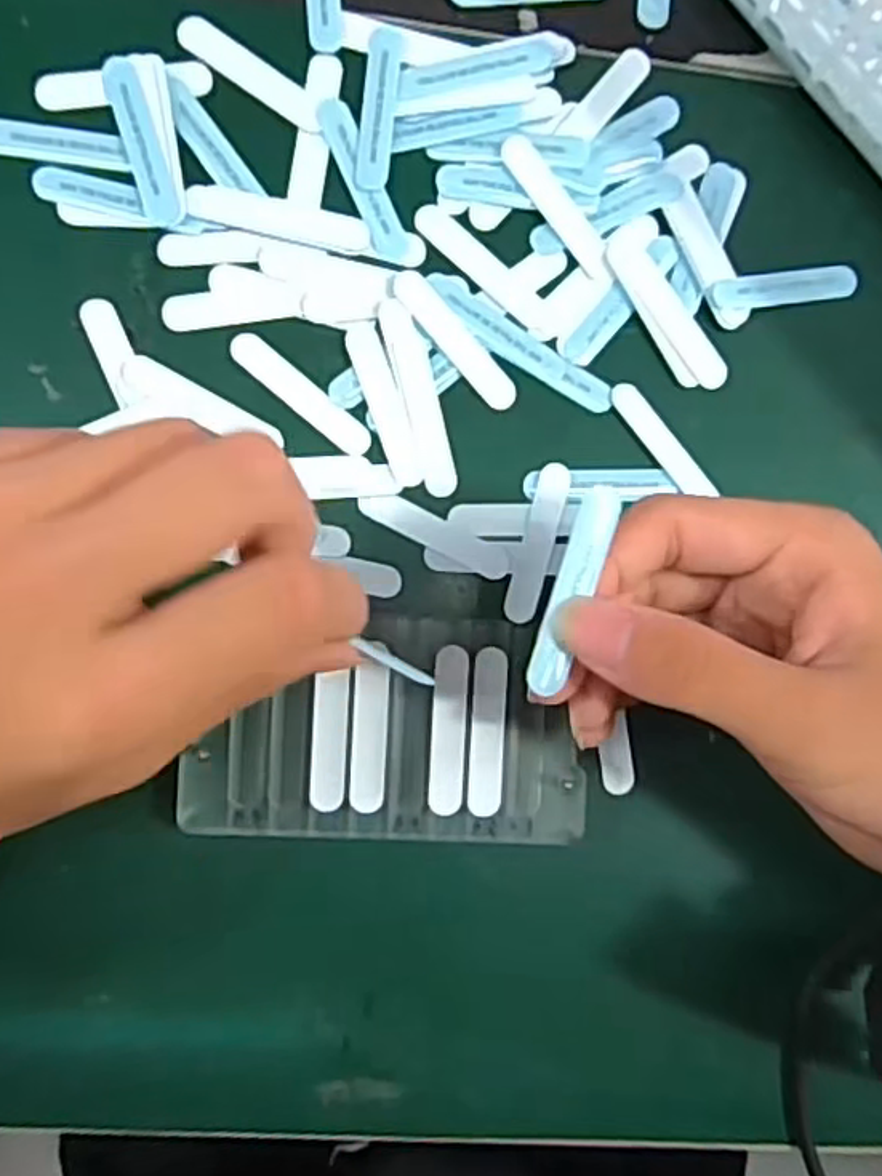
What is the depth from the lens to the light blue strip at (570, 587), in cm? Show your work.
Opposite edges: (606, 488), (539, 702)
Real size parallel to the image plane ≈ 5.4 cm
Size in the image = √((606 − 539)² + (702 − 488)²) = 224 px
Focal length ≈ 940 px
Depth = focal length × real size / size in the image = 940 × 5.4 / 224 = 22.7 cm
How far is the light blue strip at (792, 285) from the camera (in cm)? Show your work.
Opposite edges: (708, 297), (858, 281)
Real size parallel to the image plane ≈ 4.8 cm
Size in the image = √((858 − 708)² + (297 − 281)²) = 151 px
Depth = focal length × real size / size in the image = 940 × 4.8 / 151 = 29.9 cm
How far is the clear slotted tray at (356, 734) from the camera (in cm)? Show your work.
Opposite edges: (178, 765), (587, 776)
Real size parallel to the image plane ≈ 12.4 cm
Size in the image = √((587 − 178)² + (776 − 765)²) = 409 px
Depth = focal length × real size / size in the image = 940 × 12.4 / 409 = 28.5 cm
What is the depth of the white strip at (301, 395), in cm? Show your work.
Opposite edges: (233, 338), (367, 451)
Real size parallel to the image plane ≈ 5.3 cm
Size in the image = √((367 − 233)² + (451 − 338)²) = 175 px
Depth = focal length × real size / size in the image = 940 × 5.3 / 175 = 28.5 cm
